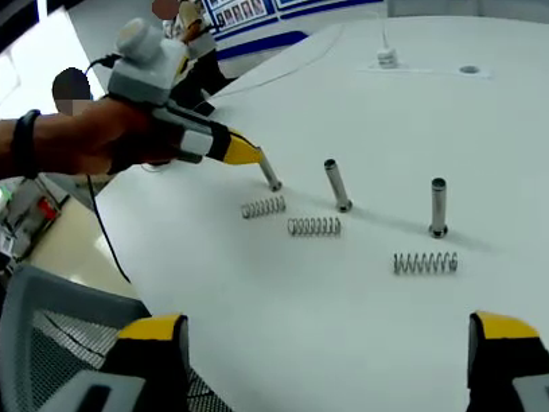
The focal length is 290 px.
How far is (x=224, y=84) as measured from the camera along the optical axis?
239.8cm

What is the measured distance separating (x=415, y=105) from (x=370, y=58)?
287 millimetres

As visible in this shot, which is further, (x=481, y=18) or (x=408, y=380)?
(x=481, y=18)

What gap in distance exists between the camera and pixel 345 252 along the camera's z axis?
246mm

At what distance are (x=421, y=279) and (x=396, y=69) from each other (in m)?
0.460

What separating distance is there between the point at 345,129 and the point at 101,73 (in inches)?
178.77

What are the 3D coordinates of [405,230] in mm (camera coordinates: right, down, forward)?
(115, 24, 232)

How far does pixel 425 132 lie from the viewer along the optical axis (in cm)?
31.2

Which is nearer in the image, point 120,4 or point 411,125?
point 411,125

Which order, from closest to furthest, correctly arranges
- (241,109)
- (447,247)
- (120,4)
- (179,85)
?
(447,247) < (179,85) < (241,109) < (120,4)

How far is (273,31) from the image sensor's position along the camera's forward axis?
2.733 meters

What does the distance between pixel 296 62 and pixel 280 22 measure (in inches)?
93.89

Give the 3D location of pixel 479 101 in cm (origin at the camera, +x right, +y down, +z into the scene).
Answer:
(29.3, -15.1, 31.2)

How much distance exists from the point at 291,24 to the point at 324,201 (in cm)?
290.8

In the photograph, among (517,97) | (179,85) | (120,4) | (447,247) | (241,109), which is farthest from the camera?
(120,4)

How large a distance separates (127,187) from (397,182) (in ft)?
1.836

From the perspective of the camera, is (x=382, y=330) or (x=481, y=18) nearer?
(x=382, y=330)

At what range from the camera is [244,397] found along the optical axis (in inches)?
7.30

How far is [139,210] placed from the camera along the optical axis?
0.475 meters

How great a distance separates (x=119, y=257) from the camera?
1.304 ft

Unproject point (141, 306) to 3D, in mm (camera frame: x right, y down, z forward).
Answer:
(-171, 125, 314)

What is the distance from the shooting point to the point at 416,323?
0.173 meters

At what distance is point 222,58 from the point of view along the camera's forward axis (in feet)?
12.027
